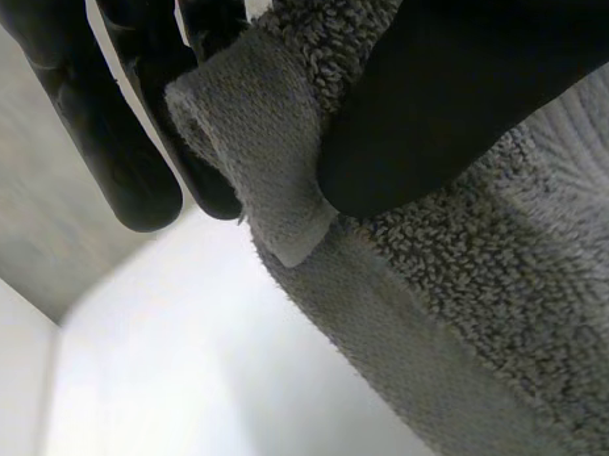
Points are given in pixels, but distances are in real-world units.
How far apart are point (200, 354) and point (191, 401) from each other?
41mm

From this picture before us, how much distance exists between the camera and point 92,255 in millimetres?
601

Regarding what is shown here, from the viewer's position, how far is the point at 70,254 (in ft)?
1.943

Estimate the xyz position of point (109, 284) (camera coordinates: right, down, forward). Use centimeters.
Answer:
(-22.6, 6.6, 59.0)

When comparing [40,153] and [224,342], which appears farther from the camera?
[40,153]

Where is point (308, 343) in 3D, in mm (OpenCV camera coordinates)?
(2, 70, 315)

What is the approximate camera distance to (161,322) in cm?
44.6

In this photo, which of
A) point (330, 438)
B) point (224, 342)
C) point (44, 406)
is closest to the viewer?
point (330, 438)

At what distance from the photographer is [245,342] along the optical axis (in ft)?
1.158

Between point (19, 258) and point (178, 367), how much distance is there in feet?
1.015

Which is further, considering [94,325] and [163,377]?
[94,325]

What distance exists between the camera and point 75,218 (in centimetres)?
58.1

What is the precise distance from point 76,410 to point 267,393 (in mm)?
218

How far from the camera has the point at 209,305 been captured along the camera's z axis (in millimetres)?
420

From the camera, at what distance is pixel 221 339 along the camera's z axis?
0.373 m

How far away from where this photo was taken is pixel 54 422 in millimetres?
438

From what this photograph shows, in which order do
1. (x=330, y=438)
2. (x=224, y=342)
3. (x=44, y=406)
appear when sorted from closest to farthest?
(x=330, y=438) < (x=224, y=342) < (x=44, y=406)

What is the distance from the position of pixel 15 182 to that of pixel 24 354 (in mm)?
185

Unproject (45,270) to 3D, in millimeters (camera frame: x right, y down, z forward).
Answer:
(-302, 49, 589)

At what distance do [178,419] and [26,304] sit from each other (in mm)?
333

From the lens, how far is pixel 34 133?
536 millimetres

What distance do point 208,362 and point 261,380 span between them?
61 mm
